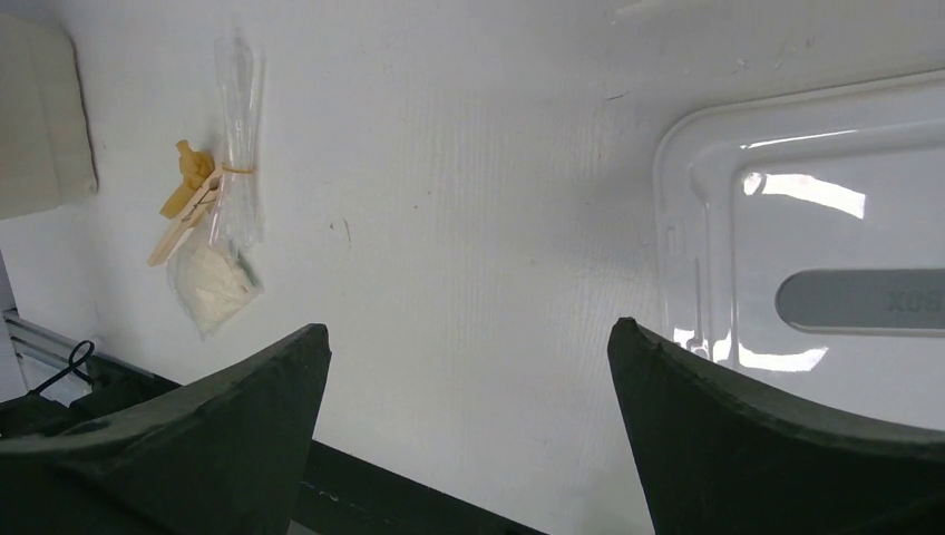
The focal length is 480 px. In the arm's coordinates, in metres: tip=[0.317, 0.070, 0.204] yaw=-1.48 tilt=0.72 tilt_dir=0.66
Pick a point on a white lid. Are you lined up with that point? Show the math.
White lid: at (825, 212)
Where the gripper would land if it went straight down: (594, 223)
Offset right in the image: about 0.120 m
Offset up in the image: about 0.018 m
Image right, in the arm's axes = (cos(yaw), sin(yaw)) = (cos(-1.48), sin(-1.48)) = (0.091, -0.996)
Image up, in the arm's axes = (-sin(yaw), cos(yaw)) = (0.996, 0.091)
Move = offset right * image right + offset up * image up = 0.120 * (0.091, -0.996) + 0.018 * (0.996, 0.091) = (0.029, -0.118) m
New position = tip + move = (0.317, 0.070) + (0.029, -0.118) = (0.346, -0.048) m
Length of the move = sqrt(0.029^2 + (-0.118)^2) = 0.122 m
Lined up (within 0.02 m)? 0.122 >= 0.02, so no
